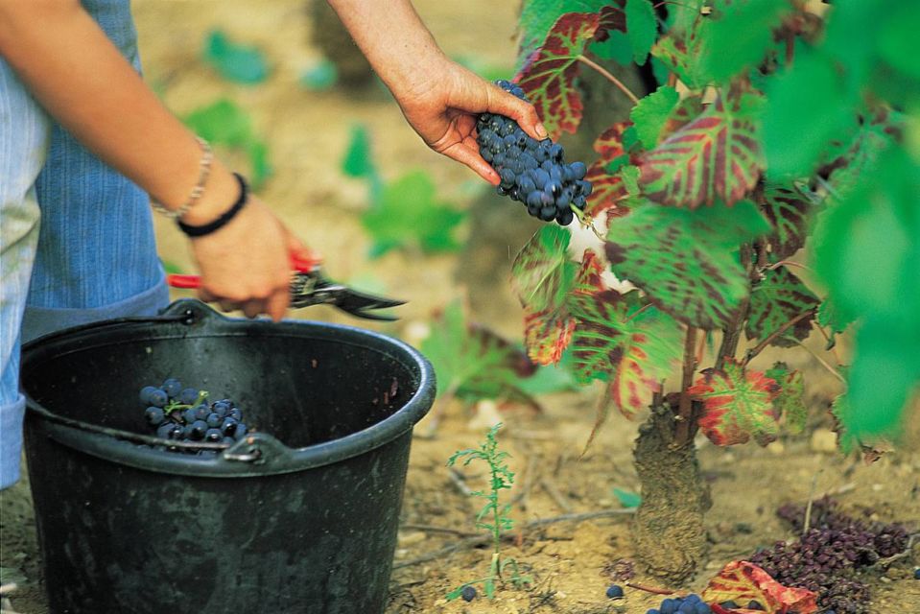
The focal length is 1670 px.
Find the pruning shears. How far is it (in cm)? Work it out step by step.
Pixel: (314, 289)
Endpoints: (168, 275), (404, 302)
Apparent size = sqrt((404 - 168)**2 + (302 - 275)**2) = 238 px
Real size ~ 19.9 cm
Depth = focal length * real size / apparent size = 1670 * 19.9 / 238 = 139.6 cm
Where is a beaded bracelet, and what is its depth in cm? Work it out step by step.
Pixel: (198, 186)
Endpoints: (172, 219), (210, 146)
Apparent size = sqrt((210 - 172)**2 + (219 - 146)**2) = 82 px
Real size ~ 6.3 cm
Depth = focal length * real size / apparent size = 1670 * 6.3 / 82 = 128.3 cm
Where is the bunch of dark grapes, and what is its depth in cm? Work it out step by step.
Pixel: (531, 166)
Endpoints: (483, 114), (574, 216)
Apparent size = sqrt((574 - 483)**2 + (216 - 114)**2) = 137 px
Real size ~ 11.0 cm
Depth = focal length * real size / apparent size = 1670 * 11.0 / 137 = 134.1 cm
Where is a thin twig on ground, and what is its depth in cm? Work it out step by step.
Pixel: (512, 534)
Endpoints: (393, 565), (633, 507)
Apparent size = sqrt((633 - 393)**2 + (565 - 507)**2) = 247 px
Real size ~ 24.0 cm
Depth = focal length * real size / apparent size = 1670 * 24.0 / 247 = 162.3 cm
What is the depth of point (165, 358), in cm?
153.9
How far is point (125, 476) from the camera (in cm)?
129.8
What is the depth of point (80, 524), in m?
1.34
